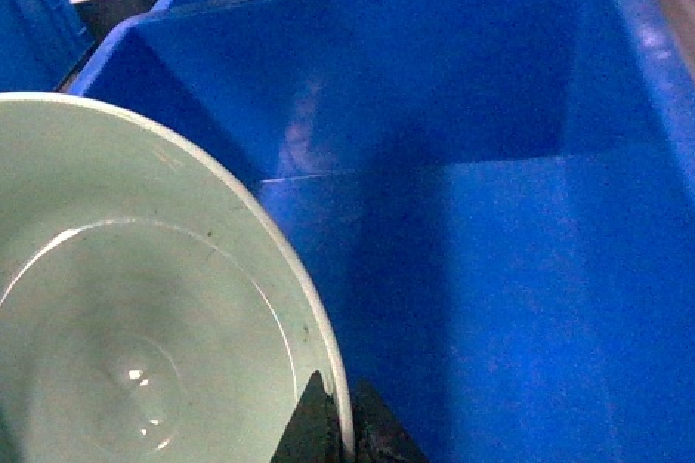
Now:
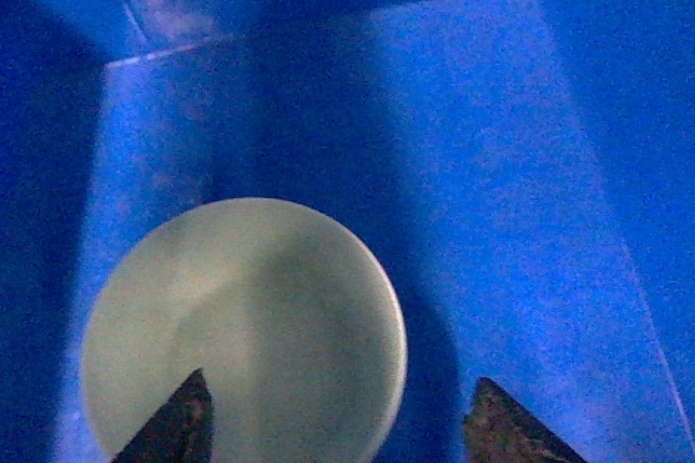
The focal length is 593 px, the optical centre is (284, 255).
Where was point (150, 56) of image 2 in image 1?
[292, 178]
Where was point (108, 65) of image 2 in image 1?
[264, 181]
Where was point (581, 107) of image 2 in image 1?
[579, 239]
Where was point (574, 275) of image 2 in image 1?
[555, 345]
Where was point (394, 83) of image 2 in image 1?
[454, 212]
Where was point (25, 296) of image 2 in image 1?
hidden
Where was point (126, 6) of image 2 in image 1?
[283, 146]
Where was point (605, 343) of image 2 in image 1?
[569, 390]
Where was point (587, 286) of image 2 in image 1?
[563, 353]
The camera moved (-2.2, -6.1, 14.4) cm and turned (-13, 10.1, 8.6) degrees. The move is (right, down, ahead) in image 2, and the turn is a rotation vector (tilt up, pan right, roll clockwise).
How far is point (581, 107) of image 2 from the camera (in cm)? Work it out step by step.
Same point in image 1: (579, 239)
Lens distortion: small
With the camera's turn undone = (579, 239) rotated by (13, -10.1, -8.6) degrees = (451, 71)
Parallax in x = 451 - 581 = -130 px
Pixels from centre = 451 - 284 = 167 px
Depth = (focal length * move right - pixels from centre * move ahead) / parallax = (593 * (-2.2) - 167 * 14.4) / (-130) = (-1304.6 - 2404.8) / (-130) = -3709.4 / (-130) = 28.5 cm
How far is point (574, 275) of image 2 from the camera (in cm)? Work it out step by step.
Same point in image 1: (555, 345)
Lens distortion: small
With the camera's turn undone = (555, 345) rotated by (13, -10.1, -8.6) degrees = (436, 177)
Parallax in x = 436 - 574 = -138 px
Pixels from centre = 436 - 284 = 152 px
Depth = (focal length * move right - pixels from centre * move ahead) / parallax = (593 * (-2.2) - 152 * 14.4) / (-138) = (-1304.6 - 2188.8) / (-138) = -3493.4 / (-138) = 25.3 cm
